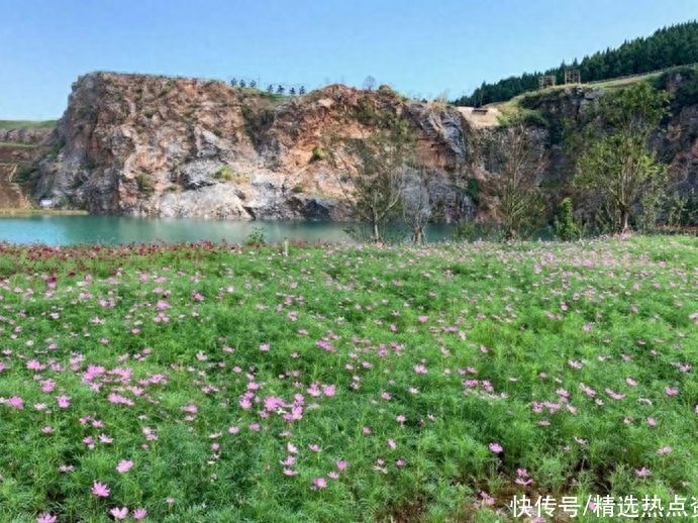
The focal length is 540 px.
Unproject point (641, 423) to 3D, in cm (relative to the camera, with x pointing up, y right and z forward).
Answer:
(-177, 319, 592)

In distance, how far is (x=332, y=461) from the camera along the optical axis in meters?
4.78

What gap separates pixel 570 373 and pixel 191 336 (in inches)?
200

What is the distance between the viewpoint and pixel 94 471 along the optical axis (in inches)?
170

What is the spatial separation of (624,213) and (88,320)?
3090 centimetres

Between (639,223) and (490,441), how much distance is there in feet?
129

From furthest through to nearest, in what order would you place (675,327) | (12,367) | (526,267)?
(526,267) > (675,327) > (12,367)

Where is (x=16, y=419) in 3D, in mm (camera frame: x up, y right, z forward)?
(-1416, -2977, 4767)

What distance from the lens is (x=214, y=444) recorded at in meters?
4.74

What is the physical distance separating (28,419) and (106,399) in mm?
702

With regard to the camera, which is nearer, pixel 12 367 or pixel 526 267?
pixel 12 367

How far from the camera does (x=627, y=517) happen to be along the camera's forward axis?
4.61 m

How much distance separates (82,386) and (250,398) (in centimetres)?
170

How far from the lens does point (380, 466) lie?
4.93m

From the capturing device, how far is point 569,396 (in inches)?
255

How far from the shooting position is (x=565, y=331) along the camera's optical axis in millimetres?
8650

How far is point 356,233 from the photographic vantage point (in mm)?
37671

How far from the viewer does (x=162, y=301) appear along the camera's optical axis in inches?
341

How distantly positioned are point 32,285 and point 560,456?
31.2ft

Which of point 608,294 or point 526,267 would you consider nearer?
point 608,294

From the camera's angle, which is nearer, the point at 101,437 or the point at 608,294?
the point at 101,437

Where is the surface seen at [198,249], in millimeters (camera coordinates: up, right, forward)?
(313, -4070, 14476)

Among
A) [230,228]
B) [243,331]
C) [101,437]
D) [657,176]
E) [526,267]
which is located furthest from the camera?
[230,228]
